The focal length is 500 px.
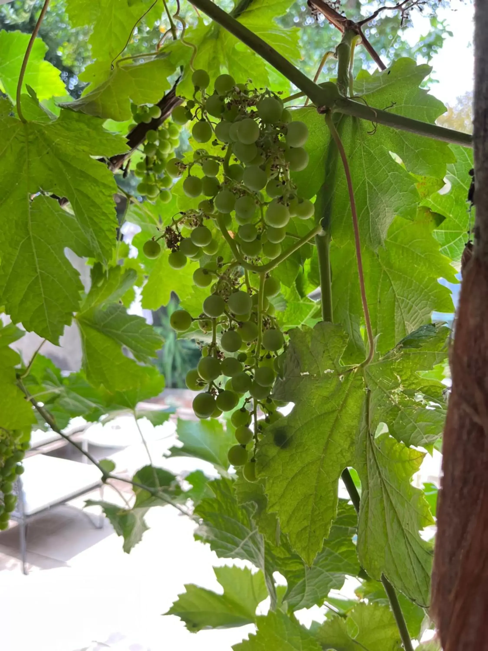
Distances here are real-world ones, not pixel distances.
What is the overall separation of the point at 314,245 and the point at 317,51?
19.6 inches

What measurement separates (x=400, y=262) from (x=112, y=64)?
0.33m

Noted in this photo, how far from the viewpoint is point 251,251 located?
337 mm

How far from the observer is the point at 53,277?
1.38 ft

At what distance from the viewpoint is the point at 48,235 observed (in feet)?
1.43

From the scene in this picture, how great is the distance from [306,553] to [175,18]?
1.56ft

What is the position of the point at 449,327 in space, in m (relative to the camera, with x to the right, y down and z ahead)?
(0.13, 0.00, 0.31)

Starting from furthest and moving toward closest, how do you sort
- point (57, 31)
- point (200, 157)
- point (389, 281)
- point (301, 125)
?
point (57, 31) > point (389, 281) > point (200, 157) > point (301, 125)

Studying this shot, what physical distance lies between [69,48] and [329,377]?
29.1 inches

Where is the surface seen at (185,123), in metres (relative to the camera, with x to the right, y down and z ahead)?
(-0.05, -0.17, 0.42)

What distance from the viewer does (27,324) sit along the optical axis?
42 centimetres

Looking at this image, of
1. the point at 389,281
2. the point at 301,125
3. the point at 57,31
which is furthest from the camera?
the point at 57,31

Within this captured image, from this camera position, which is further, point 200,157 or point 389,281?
point 389,281

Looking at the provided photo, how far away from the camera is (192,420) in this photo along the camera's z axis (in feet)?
2.72

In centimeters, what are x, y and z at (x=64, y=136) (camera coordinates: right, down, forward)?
(-15, -16, 42)

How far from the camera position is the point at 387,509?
0.35 m

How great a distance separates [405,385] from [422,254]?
0.13 m

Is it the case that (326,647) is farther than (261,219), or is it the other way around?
(326,647)

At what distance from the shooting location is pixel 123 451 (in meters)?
2.32

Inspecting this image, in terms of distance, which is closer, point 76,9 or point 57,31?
point 76,9

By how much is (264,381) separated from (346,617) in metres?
0.39

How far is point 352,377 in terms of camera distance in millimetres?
345

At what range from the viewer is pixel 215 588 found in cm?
157
